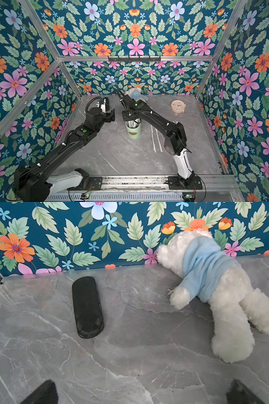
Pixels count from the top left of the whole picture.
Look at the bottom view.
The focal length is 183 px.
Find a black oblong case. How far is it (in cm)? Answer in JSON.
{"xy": [88, 310], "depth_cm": 40.5}
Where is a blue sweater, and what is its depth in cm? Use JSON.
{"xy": [209, 279], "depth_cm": 37.7}
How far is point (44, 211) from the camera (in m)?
0.430
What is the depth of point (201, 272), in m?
0.388
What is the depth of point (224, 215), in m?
0.473
